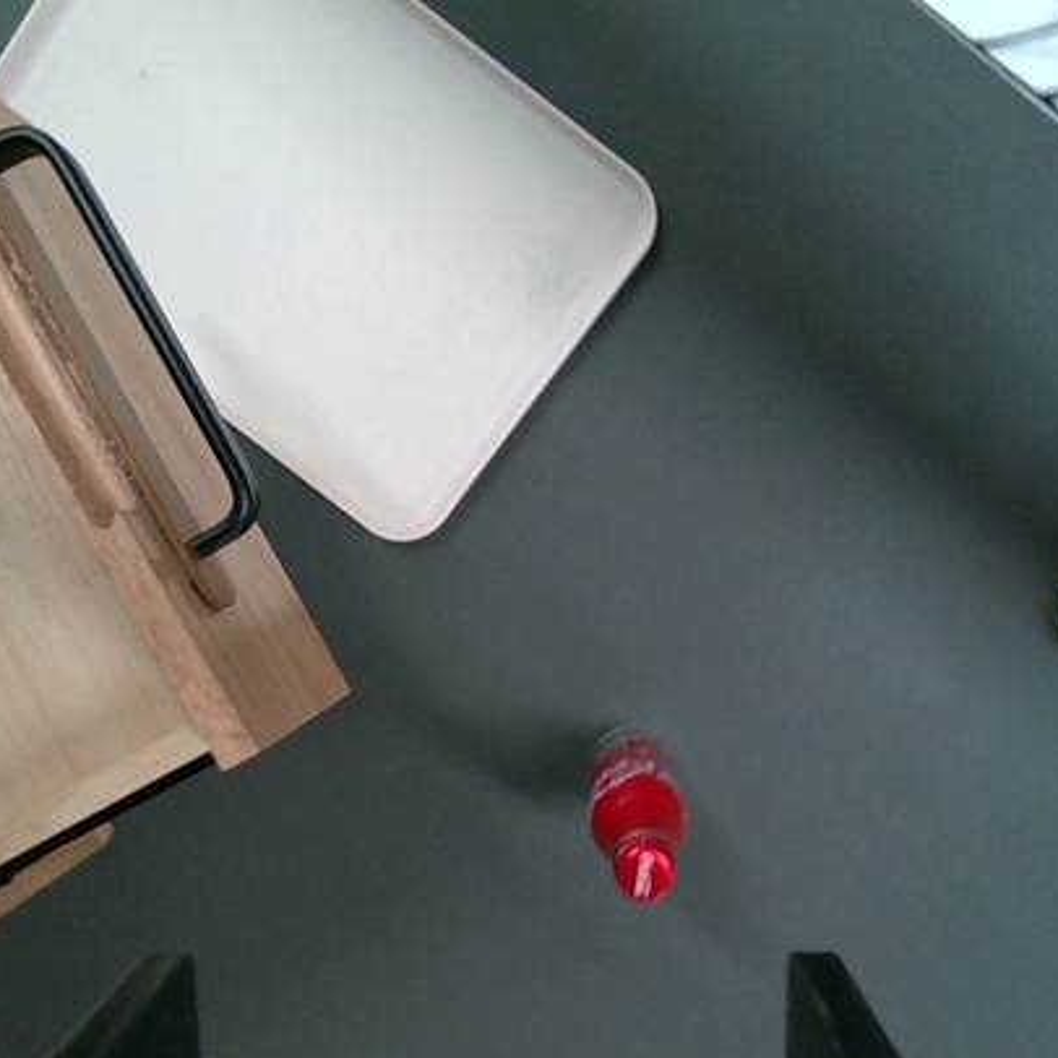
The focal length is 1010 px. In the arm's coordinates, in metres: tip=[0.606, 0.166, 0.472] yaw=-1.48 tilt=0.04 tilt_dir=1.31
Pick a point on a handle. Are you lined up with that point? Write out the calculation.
Handle: at (14, 144)
Where the gripper would land: (562, 621)
Error right in the image: about -0.183 m
Error up in the image: about 0.204 m
Image right, in the arm's axes = (cos(yaw), sin(yaw)) = (cos(-1.48), sin(-1.48)) = (0.091, -0.996)
Image up, in the arm's axes = (-sin(yaw), cos(yaw)) = (0.996, 0.091)
Move = error right * image right + error up * image up = -0.183 * (0.091, -0.996) + 0.204 * (0.996, 0.091) = (0.187, 0.201) m
Goal = tip + move = (0.606, 0.166) + (0.187, 0.201) = (0.793, 0.367) m
Distance to move = sqrt(0.187^2 + 0.201^2) = 0.275 m
Lined up (within 0.02 m)? 0.275 >= 0.02, so no
